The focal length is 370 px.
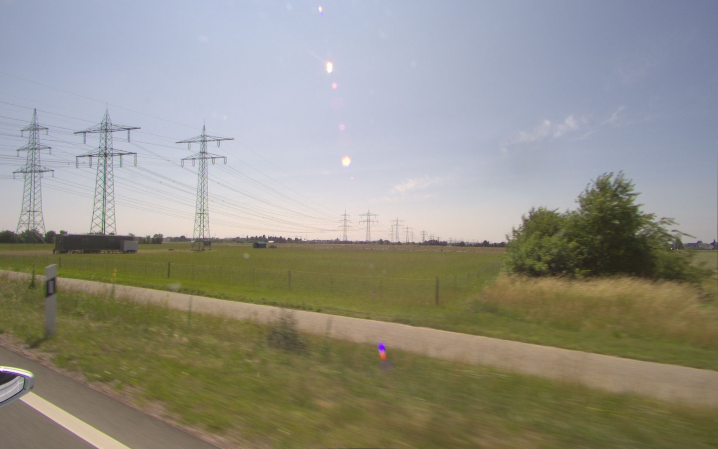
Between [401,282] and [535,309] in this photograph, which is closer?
[535,309]

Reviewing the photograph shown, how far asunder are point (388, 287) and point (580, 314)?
9.56 meters

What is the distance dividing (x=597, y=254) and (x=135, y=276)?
2885 cm

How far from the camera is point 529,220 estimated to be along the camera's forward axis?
27030 millimetres

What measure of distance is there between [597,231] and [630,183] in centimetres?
324

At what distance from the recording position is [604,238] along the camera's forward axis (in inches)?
801

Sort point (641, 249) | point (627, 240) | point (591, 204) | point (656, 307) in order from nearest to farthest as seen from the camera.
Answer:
1. point (656, 307)
2. point (641, 249)
3. point (627, 240)
4. point (591, 204)

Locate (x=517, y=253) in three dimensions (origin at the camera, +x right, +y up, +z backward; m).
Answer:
(9.02, -1.23, -20.90)

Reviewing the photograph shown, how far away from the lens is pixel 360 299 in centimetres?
1629

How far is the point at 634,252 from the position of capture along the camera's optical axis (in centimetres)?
2044

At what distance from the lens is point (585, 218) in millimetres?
21107

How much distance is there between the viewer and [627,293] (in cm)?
1432

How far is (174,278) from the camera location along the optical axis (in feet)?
76.2

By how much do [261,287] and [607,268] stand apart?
19.4 metres

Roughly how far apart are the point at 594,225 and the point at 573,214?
1258 mm

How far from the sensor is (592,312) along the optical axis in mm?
13160

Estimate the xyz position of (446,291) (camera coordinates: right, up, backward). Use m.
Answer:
(4.52, -2.98, -19.06)

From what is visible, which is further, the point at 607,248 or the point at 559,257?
the point at 607,248

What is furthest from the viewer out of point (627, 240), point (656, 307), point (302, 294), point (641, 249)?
point (627, 240)

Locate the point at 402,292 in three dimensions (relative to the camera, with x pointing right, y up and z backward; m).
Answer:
(2.12, -2.86, -17.94)

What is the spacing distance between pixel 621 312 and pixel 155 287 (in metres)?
21.3

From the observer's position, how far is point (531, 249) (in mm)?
21070
